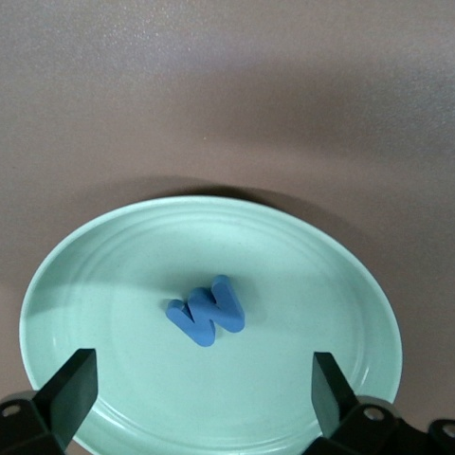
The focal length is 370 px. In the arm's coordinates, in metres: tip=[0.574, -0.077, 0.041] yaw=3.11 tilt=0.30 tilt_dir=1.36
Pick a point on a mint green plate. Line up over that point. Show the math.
Mint green plate: at (175, 397)
Where the gripper would land: (212, 321)
Offset right in the picture ≈ -0.028 m
Offset up in the picture ≈ -0.067 m
Picture right, in the arm's axes = (cos(yaw), sin(yaw)) = (cos(3.11), sin(3.11)) = (-1.000, 0.032)
Picture up, in the arm's axes = (-sin(yaw), cos(yaw)) = (-0.032, -1.000)
Move = offset right × picture right + offset up × picture up = -0.028 × (-1.000, 0.032) + (-0.067) × (-0.032, -1.000) = (0.030, 0.066) m
Target = tip + move = (0.574, -0.077) + (0.030, 0.066) = (0.604, -0.011) m
Length of the move = √(0.030² + 0.066²) = 0.072 m
Lined up to begin with (within 0.02 m)? 0.072 ≥ 0.02, so no
